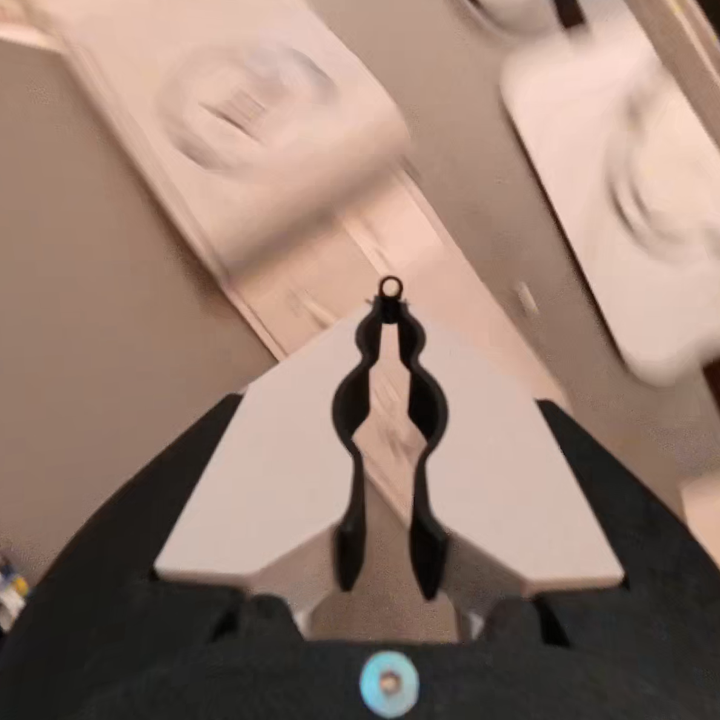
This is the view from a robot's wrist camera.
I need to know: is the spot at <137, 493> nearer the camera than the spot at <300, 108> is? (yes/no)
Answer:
Yes.
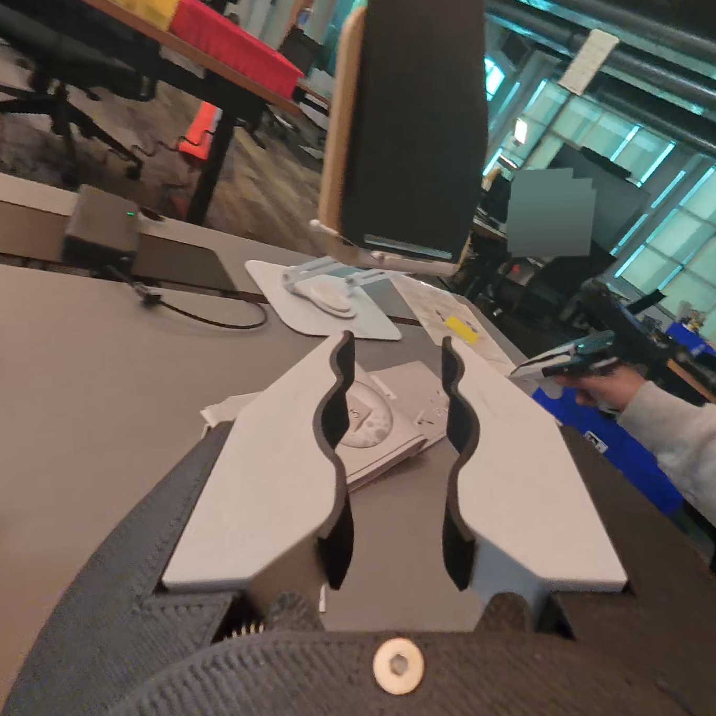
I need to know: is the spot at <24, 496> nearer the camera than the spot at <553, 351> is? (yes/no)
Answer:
Yes.
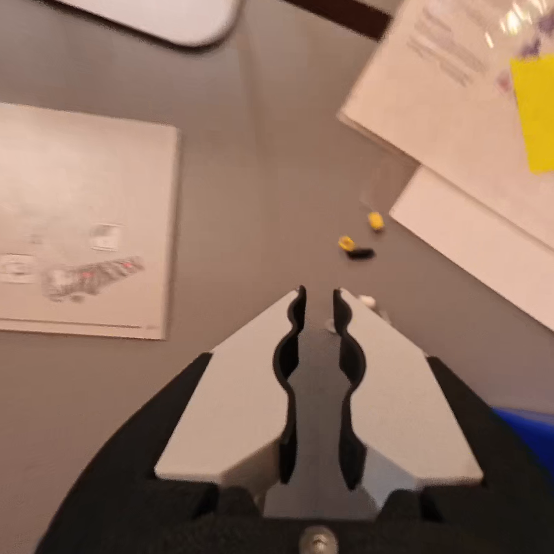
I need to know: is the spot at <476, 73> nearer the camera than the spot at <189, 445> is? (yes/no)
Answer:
No.
